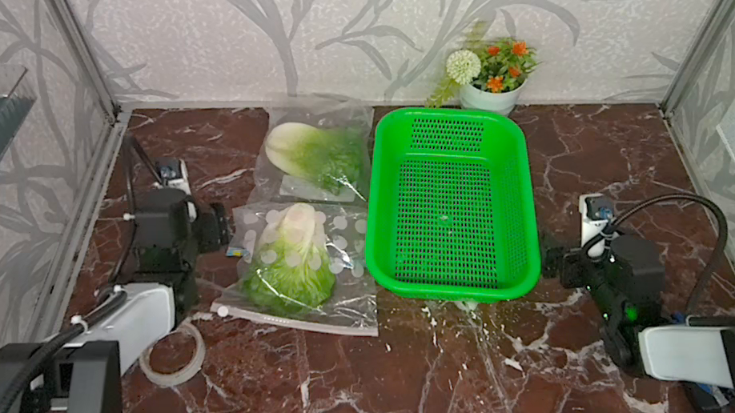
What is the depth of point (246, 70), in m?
1.21
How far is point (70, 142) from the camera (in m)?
1.14
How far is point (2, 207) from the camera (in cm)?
93.3
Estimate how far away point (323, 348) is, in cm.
90.6
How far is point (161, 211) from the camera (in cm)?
70.0
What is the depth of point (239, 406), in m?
0.85
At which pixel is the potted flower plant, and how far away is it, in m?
(485, 77), 1.105 m
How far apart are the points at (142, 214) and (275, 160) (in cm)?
40.6
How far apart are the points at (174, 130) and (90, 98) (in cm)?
18.6
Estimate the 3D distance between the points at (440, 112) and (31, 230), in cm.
74.4
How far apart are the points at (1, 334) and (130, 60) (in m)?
0.55
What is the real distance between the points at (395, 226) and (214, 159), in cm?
38.4
